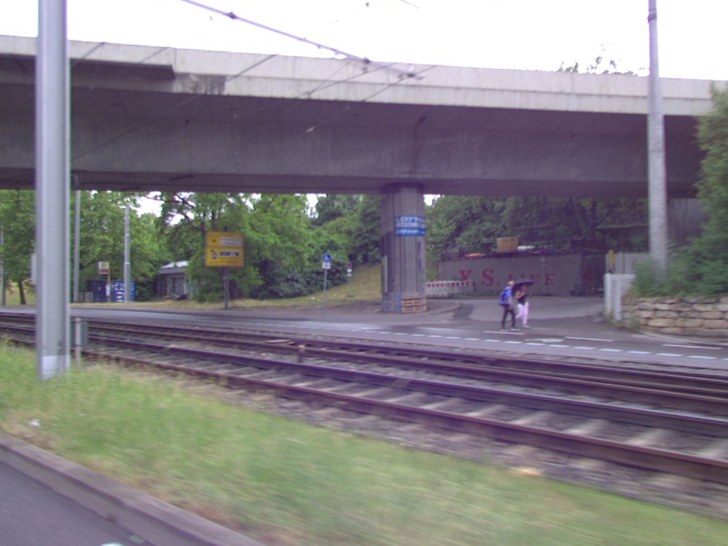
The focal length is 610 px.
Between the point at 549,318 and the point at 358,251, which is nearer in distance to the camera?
the point at 549,318

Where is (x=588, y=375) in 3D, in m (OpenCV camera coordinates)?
(3.57, 1.59, 9.52)

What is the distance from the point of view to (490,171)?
97.7 feet

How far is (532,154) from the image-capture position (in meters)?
29.7

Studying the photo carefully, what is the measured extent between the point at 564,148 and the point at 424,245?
8.35 metres

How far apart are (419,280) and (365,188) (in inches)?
209

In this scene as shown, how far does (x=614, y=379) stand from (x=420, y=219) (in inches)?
884

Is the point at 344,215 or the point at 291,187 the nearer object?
the point at 291,187

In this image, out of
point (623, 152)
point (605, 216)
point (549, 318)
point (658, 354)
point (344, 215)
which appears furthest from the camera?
point (344, 215)

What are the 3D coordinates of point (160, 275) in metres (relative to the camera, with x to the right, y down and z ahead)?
(-23.66, 0.20, 73.51)

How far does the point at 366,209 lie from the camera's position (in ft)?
208

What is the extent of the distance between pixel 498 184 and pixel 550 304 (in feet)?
30.3

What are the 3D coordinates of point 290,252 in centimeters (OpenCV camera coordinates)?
(-568, -157, 4855)

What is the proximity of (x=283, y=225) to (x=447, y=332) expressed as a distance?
3004cm

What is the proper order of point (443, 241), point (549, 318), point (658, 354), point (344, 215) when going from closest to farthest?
point (658, 354)
point (549, 318)
point (443, 241)
point (344, 215)

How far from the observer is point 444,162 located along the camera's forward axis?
29313mm

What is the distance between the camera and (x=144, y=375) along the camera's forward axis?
35.0 feet

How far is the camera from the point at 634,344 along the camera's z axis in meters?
18.2

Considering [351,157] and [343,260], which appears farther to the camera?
[343,260]

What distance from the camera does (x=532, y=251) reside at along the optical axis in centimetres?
4318

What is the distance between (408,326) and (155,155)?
43.2ft

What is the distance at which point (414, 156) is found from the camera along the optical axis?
29.0m

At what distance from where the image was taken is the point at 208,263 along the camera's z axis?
45.3 meters
